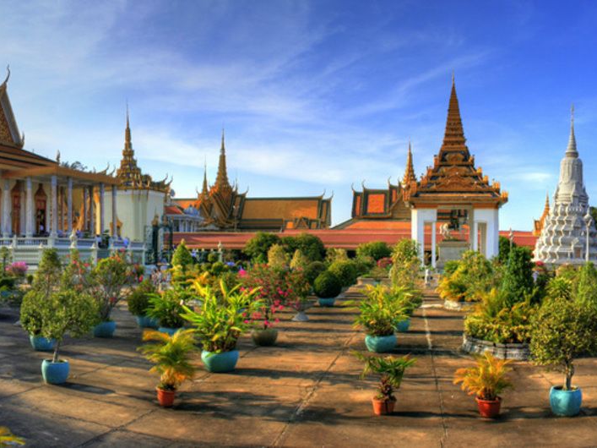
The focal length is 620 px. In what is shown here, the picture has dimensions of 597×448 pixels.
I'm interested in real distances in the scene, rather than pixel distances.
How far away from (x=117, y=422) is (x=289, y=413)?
192 centimetres

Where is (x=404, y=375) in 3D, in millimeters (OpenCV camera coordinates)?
(1639, 2352, 9429)

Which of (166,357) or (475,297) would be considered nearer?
(166,357)

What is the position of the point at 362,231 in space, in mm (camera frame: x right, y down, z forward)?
(4651, 518, 44133)

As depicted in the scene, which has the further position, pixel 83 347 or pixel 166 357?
pixel 83 347

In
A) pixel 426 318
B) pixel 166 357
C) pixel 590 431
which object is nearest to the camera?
pixel 590 431

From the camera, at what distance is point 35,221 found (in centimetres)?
3804

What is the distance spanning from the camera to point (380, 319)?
11345mm

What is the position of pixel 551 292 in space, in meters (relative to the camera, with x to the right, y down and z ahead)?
(5.66, 1.52, 13.23)

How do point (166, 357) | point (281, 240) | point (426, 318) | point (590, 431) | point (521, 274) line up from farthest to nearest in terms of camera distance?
point (281, 240) > point (426, 318) > point (521, 274) > point (166, 357) > point (590, 431)

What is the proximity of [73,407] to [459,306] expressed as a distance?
13811 mm

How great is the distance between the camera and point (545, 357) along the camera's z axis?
24.2 feet

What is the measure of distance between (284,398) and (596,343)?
4152 millimetres

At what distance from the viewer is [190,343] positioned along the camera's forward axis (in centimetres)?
821

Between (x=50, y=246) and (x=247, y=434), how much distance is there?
26.6 m

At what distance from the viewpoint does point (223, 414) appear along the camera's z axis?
24.6ft

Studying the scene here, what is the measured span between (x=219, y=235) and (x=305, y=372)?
1373 inches

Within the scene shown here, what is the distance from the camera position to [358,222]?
2011 inches

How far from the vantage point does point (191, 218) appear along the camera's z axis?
56.2 m

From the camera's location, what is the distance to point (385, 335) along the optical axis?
1142cm

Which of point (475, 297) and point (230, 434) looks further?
point (475, 297)

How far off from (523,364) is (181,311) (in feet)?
22.5

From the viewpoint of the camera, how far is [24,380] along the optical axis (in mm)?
9304
